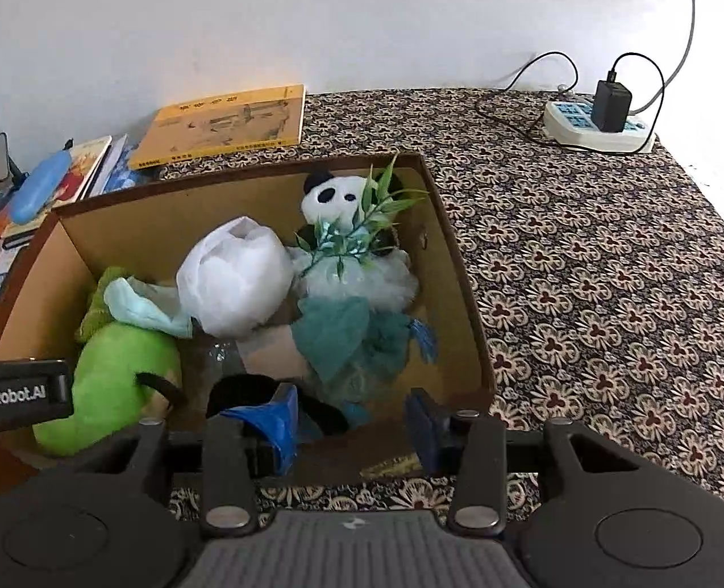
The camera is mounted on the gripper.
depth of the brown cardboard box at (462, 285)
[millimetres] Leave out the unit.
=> 229
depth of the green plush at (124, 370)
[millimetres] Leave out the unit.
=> 232
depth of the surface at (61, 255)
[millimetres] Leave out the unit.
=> 304
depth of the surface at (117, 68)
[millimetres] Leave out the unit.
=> 557
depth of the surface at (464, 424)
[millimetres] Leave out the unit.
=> 91
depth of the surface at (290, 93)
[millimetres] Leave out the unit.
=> 614
